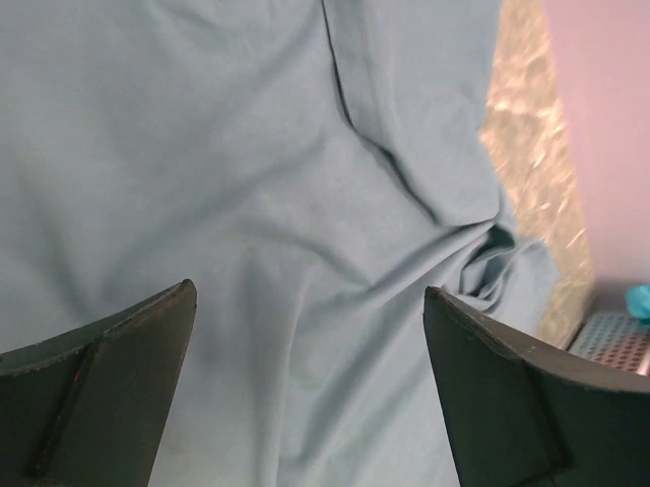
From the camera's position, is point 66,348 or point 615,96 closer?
point 66,348

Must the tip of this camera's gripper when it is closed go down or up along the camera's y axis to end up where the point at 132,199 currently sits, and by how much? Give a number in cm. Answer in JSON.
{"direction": "up", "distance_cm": 4.1}

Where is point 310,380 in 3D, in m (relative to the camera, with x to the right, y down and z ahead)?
(-0.010, 0.097, 0.285)

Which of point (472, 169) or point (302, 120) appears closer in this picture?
point (302, 120)

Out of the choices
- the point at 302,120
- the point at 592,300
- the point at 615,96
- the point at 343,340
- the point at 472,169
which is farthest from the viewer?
the point at 592,300

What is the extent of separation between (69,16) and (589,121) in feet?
1.73

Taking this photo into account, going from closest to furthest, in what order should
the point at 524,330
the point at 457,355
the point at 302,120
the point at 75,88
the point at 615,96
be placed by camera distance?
1. the point at 457,355
2. the point at 75,88
3. the point at 302,120
4. the point at 615,96
5. the point at 524,330

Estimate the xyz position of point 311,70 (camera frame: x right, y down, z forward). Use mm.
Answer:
(-8, -111, 249)

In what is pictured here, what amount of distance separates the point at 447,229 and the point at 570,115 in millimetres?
263

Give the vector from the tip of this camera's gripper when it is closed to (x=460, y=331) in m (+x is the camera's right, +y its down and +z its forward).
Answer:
(0.043, 0.006, -0.041)

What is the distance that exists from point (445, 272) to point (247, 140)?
0.751 ft

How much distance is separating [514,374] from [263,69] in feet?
0.69

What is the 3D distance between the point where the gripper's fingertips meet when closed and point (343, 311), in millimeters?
152

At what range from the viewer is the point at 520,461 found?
0.07 metres

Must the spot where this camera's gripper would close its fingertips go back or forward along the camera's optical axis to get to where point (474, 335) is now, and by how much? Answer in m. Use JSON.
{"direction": "back", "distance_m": 0.051}

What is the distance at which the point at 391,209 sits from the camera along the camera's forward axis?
0.31 meters

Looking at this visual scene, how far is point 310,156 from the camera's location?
25.8cm

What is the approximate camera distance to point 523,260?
47.0 cm

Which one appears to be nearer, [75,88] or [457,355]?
[457,355]

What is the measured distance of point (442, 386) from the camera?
12.4cm

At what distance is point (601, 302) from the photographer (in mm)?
666

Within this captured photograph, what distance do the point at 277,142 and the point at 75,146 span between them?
107mm

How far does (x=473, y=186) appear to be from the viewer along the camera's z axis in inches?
14.86

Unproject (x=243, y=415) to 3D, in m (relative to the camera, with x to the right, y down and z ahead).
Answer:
(-0.051, 0.109, 0.253)

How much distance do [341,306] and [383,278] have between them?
46 mm

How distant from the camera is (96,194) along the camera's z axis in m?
0.18

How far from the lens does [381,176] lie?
0.30 m
